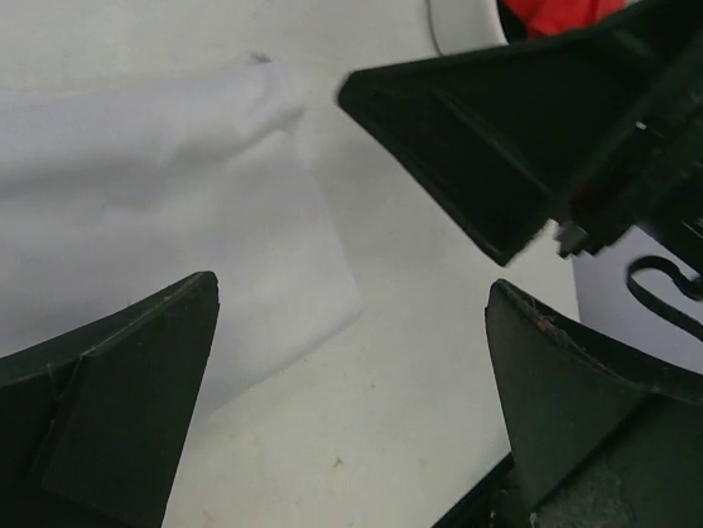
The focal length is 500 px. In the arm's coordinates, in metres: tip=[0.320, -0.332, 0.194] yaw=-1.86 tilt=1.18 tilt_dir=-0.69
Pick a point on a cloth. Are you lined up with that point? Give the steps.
Cloth: at (104, 196)
Spot straight below the gripper: (141, 289)
Offset right in the image ≈ -0.024 m
Offset up in the image ≈ 0.049 m
Image right, in the arm's axes = (cos(yaw), sin(yaw)) = (cos(-1.86), sin(-1.86)) = (-0.285, -0.958)
Image up, in the arm's axes = (-sin(yaw), cos(yaw)) = (0.958, -0.285)
Move = offset right · image right + offset up · image up = -0.024 · (-0.285, -0.958) + 0.049 · (0.958, -0.285) = (0.054, 0.009) m
Target = tip + move = (0.320, -0.332) + (0.054, 0.009) = (0.374, -0.323) m
Length of the move = √(0.054² + 0.009²) = 0.055 m
Lined up (within 0.02 m)? 0.055 ≥ 0.02, so no
